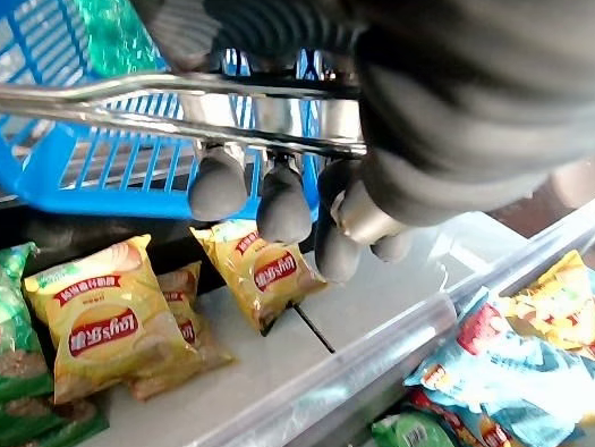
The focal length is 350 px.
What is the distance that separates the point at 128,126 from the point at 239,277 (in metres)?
0.48

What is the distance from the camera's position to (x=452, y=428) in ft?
1.71

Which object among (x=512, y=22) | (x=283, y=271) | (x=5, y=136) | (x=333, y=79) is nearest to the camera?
(x=512, y=22)

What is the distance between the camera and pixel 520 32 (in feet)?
0.15

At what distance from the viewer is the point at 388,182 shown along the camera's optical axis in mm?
75

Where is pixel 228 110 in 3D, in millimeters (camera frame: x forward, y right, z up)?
(113, -22, 35)

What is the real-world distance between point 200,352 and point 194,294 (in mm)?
126

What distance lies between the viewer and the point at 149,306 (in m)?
0.48

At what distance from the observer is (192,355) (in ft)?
1.59

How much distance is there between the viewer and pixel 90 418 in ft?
1.48

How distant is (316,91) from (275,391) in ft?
0.90

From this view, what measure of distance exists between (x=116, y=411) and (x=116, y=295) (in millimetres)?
171

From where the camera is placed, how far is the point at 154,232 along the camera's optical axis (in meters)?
0.55

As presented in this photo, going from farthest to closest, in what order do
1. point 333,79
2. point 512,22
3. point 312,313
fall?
point 312,313 → point 333,79 → point 512,22

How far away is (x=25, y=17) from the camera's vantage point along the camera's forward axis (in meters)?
0.25

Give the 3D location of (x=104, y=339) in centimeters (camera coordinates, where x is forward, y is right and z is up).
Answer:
(43.1, -24.5, -14.8)

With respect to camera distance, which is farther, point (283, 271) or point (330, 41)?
point (283, 271)

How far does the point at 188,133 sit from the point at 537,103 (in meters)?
0.09

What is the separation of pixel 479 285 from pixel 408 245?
0.43 metres

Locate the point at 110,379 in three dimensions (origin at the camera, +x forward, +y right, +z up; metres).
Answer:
(0.427, -0.237, -0.198)

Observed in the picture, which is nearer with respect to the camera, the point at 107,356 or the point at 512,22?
the point at 512,22

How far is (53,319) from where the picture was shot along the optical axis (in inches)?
16.46

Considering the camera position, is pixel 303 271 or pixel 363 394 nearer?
pixel 363 394
